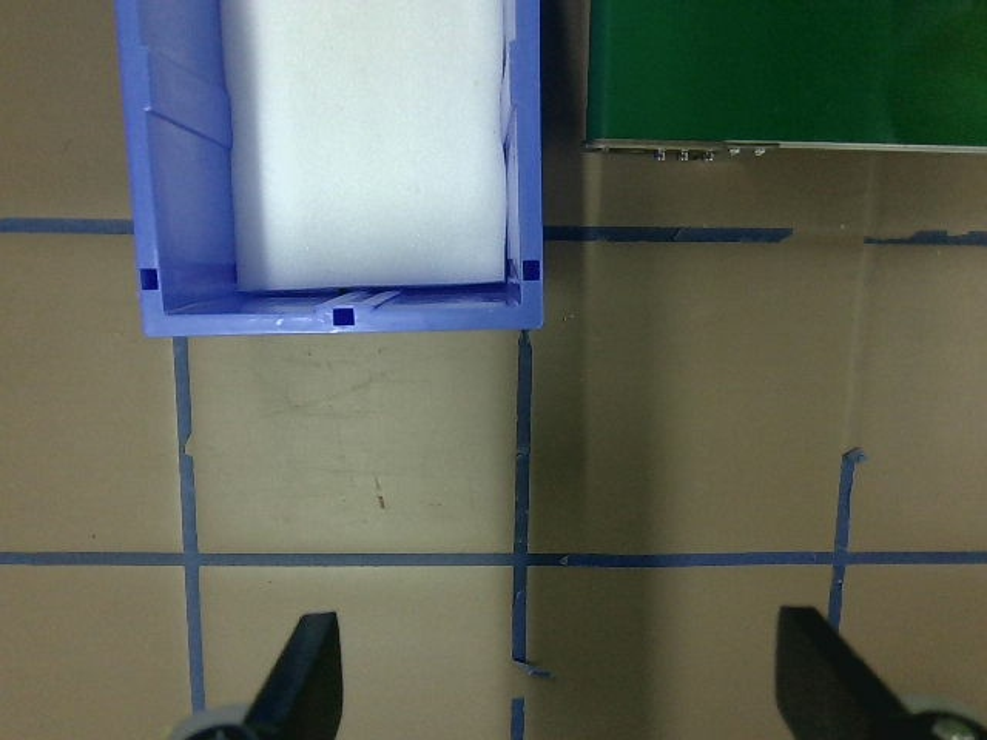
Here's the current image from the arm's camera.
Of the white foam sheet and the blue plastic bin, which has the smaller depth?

the blue plastic bin

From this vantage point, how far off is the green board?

roughly 41.1 centimetres

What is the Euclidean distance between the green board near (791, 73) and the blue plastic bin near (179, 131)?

roughly 34.1 centimetres

